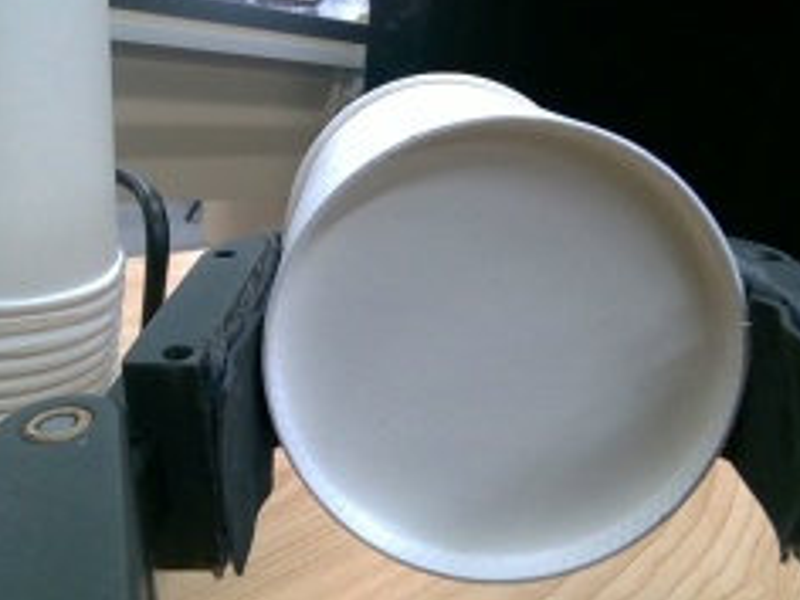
Question: check: width of the white paper cup at <506, 350> < 1 inch? (yes/no)
Answer: No.

Question: Estimate the distance from the camera to the white paper cup at <506, 350>. Give it in inches. Just the number.
Answer: 3.7

